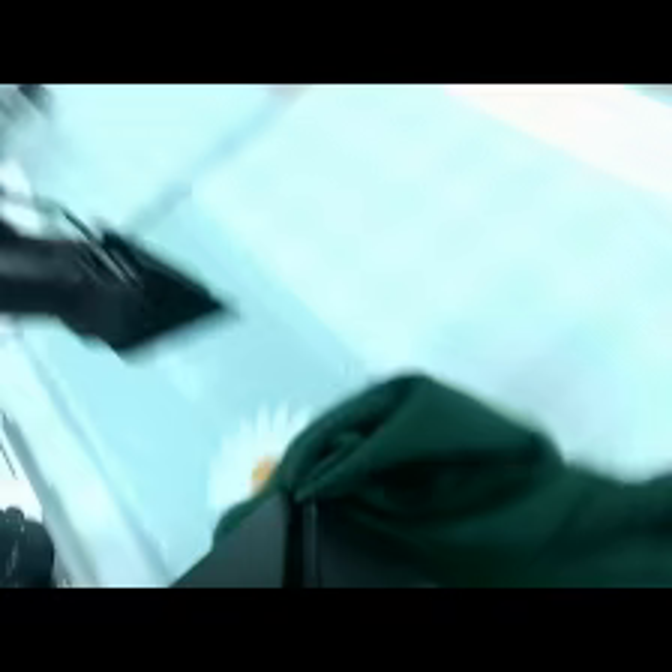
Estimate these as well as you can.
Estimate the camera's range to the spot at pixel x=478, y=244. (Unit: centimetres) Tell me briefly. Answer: 56.0cm.
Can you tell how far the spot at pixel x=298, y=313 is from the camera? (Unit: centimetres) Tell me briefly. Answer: Looks like 61.8cm.
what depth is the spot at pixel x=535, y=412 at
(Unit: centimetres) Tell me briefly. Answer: The spot at pixel x=535, y=412 sits about 48.8cm away.
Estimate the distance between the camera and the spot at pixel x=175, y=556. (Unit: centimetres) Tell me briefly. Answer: Somewhere near 57.6cm.
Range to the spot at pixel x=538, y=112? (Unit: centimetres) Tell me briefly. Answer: 57.9cm, roughly.
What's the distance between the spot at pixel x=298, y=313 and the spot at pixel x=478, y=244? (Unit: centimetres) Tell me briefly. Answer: 16.5cm
